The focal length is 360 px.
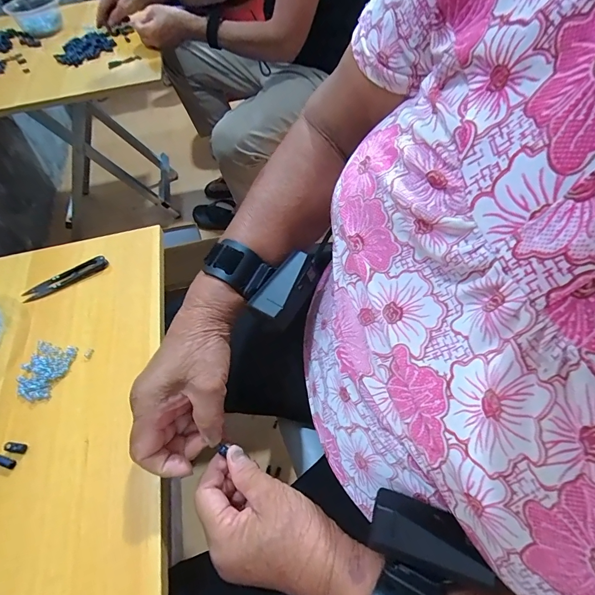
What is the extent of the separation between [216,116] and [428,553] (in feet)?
4.147

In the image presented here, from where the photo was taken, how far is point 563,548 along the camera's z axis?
134 millimetres

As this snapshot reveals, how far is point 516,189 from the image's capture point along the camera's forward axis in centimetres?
15.5

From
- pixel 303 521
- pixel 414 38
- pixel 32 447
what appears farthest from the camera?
pixel 32 447

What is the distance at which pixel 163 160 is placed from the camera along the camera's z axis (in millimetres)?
1330

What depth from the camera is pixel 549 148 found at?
0.144 m

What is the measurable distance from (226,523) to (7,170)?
4.125 feet

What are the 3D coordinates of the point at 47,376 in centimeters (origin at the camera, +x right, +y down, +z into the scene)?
(-25.3, 8.0, 35.3)

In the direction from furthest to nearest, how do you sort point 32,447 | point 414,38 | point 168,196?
point 168,196
point 32,447
point 414,38

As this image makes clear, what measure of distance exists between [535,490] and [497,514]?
22mm

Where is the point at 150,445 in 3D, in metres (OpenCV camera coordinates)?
(-0.111, 0.111, 0.263)

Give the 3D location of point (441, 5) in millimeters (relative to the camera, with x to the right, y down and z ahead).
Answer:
(70, -144, 188)

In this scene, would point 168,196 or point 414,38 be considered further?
point 168,196

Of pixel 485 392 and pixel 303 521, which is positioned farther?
pixel 303 521

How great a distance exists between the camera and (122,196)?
1.298 metres

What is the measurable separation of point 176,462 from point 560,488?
244 millimetres

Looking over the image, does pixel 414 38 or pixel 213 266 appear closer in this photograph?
pixel 414 38

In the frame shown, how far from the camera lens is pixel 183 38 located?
2.772 feet

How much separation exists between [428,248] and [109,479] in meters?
0.308

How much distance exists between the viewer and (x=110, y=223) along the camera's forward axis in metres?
1.277

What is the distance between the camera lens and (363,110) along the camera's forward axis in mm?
287

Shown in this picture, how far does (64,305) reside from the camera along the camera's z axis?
1.341 feet

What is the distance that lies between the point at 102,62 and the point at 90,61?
0.024 m
